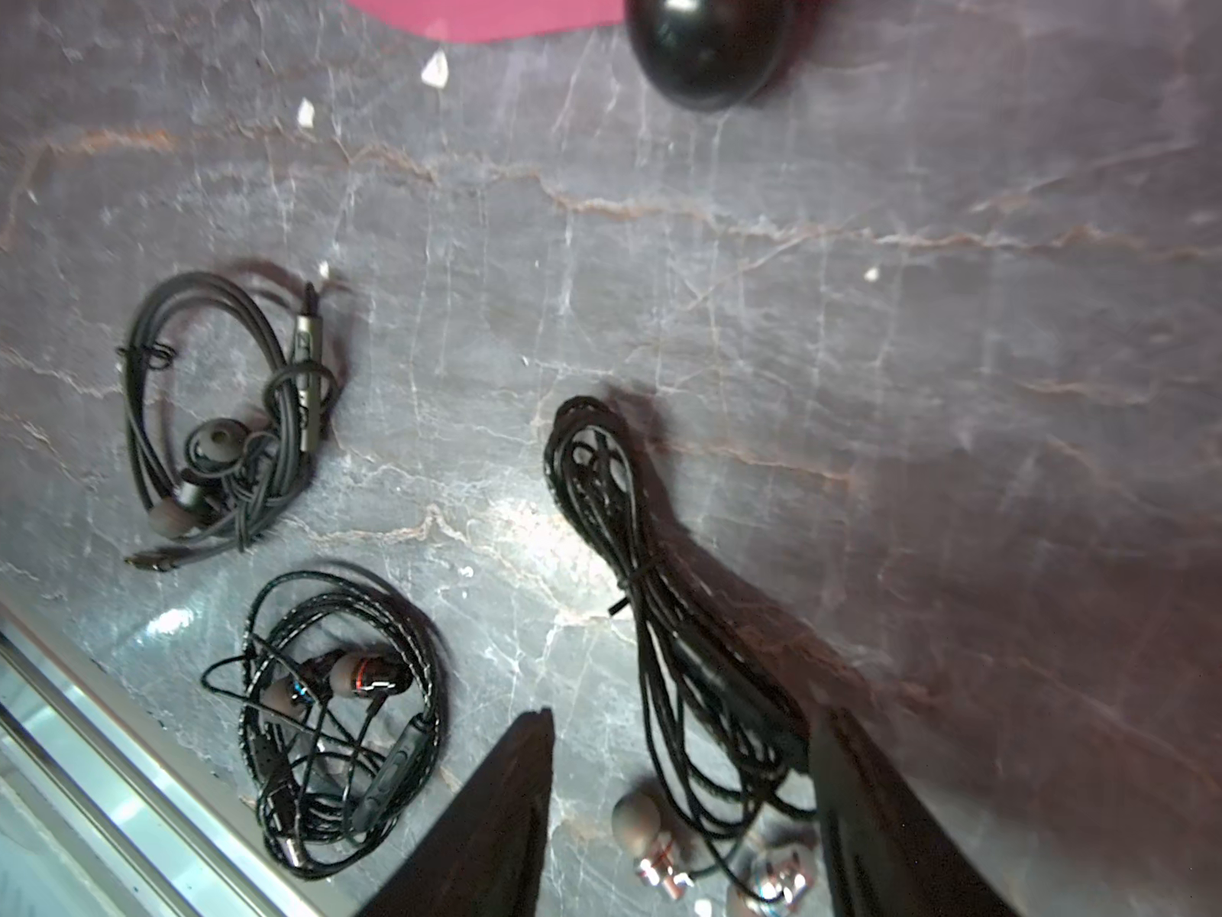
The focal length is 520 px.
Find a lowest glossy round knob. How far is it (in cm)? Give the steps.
Location: (708, 46)
Opposite edges: (636, 55), (783, 55)
Size in pixels = 783 - 636 = 147 px
Real size ≈ 2.6 cm
Depth = focal length · real size / size in pixels = 520 · 2.6 / 147 = 9.2 cm
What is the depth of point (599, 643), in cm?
13.4
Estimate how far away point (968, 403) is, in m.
0.105
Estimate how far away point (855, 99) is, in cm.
10.8
